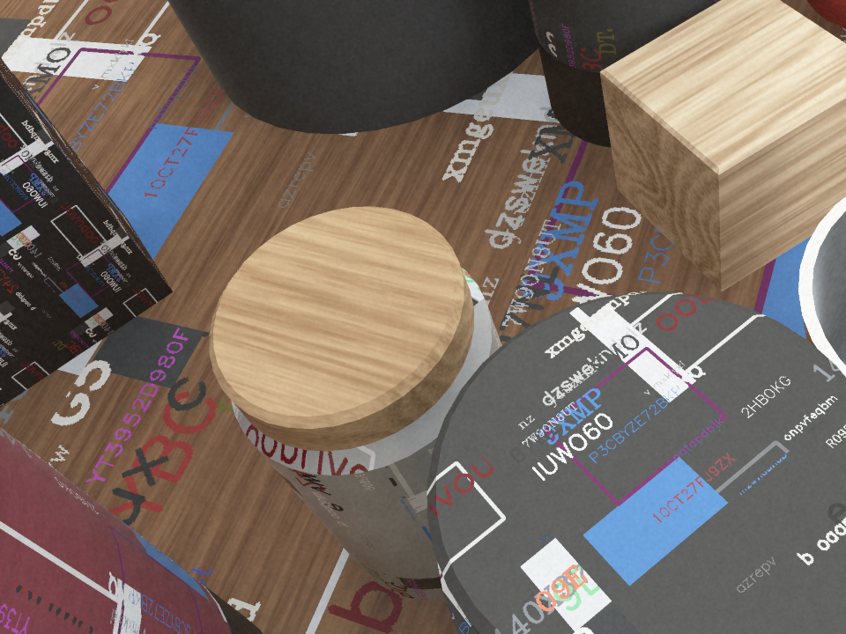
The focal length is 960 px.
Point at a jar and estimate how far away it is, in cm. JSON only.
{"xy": [354, 374], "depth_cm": 21.4}
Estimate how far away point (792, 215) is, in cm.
32.4
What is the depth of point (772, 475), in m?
0.139
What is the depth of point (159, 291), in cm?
40.2
